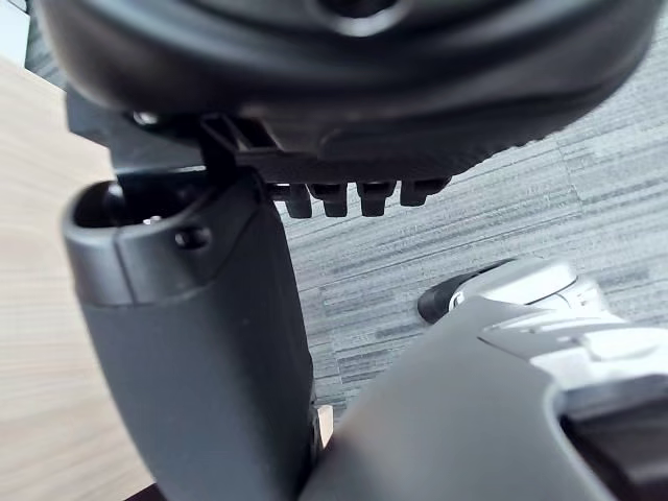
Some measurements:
farther from camera: the spot at pixel (468, 275) or the spot at pixel (12, 85)? The spot at pixel (468, 275)
farther from camera: the spot at pixel (482, 192) than the spot at pixel (294, 403)? Yes
camera to the spot at pixel (43, 385) longer than camera to the spot at pixel (556, 333)? Yes
Is the spot at pixel (611, 263) nearer than 1000 millimetres to the camera or not? Yes
